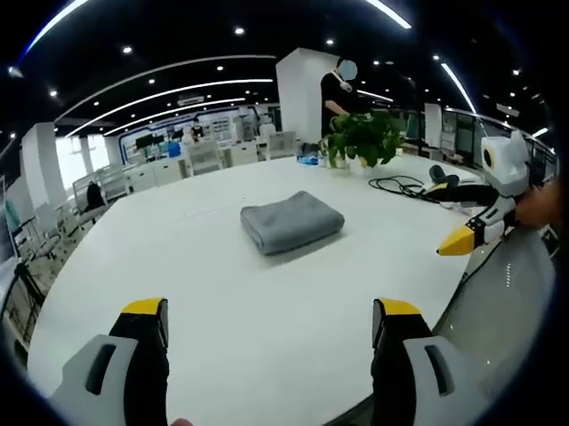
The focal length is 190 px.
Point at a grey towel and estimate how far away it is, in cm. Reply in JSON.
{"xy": [289, 224], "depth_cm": 36.7}
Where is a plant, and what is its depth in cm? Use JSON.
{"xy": [370, 137], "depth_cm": 63.7}
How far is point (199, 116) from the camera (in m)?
5.58
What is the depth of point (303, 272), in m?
0.30
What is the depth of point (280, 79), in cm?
356.3
